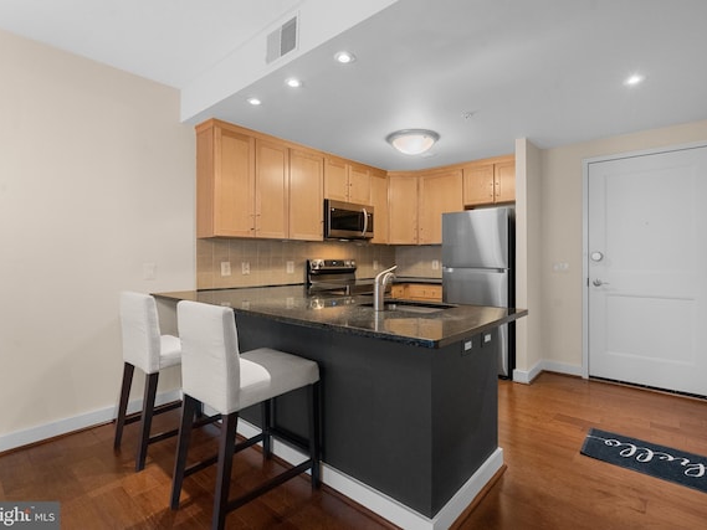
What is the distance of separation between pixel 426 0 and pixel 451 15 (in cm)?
17

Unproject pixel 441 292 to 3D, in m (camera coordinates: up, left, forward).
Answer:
(-0.33, -1.09, 4.47)

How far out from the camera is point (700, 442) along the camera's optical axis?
2317mm

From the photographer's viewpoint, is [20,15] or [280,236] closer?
[20,15]

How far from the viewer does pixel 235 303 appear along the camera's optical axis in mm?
2367

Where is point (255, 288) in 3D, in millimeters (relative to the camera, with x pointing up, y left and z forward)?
(-229, 947, 3648)

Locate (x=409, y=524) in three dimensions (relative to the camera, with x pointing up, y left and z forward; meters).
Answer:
(-1.12, -0.24, 1.59)

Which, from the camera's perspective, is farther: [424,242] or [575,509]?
[424,242]

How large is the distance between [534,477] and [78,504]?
2346mm

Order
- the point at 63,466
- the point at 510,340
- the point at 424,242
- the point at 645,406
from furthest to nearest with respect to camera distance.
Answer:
the point at 424,242 > the point at 510,340 > the point at 645,406 > the point at 63,466

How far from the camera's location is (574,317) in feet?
12.1

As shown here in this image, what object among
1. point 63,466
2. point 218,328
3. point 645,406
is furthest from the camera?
point 645,406

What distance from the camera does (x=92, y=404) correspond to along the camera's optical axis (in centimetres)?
276

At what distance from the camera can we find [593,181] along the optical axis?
3544 millimetres

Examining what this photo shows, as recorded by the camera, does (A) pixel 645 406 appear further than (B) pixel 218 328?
Yes

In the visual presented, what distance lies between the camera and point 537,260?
149 inches

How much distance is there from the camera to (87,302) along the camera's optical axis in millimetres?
2724

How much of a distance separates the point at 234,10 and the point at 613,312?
394 centimetres

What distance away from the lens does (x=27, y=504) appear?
6.24 feet

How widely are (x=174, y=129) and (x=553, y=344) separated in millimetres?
4168

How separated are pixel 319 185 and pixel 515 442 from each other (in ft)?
9.75

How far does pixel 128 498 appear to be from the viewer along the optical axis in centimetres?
191

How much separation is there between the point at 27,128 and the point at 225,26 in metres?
1.45
